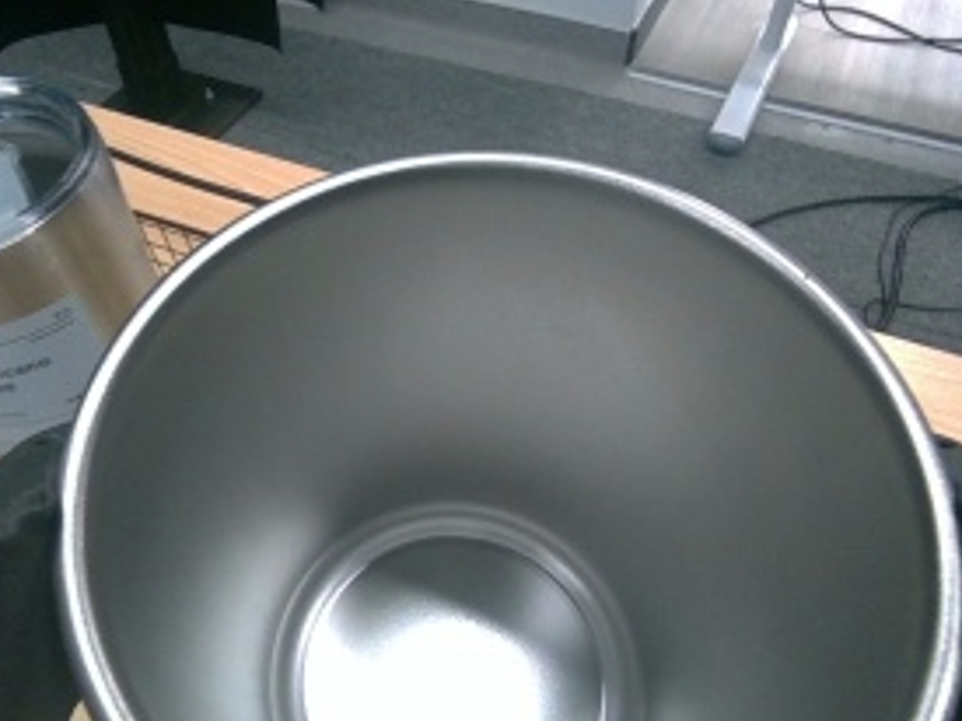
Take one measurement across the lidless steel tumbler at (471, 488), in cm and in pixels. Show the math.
Actual size: about 8.3 cm
Edge pixels: (61, 488), (946, 488)
Size in the image = 946 - 61 = 885 px
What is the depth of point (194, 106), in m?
1.607
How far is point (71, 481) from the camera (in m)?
0.070
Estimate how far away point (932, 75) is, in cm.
160.4
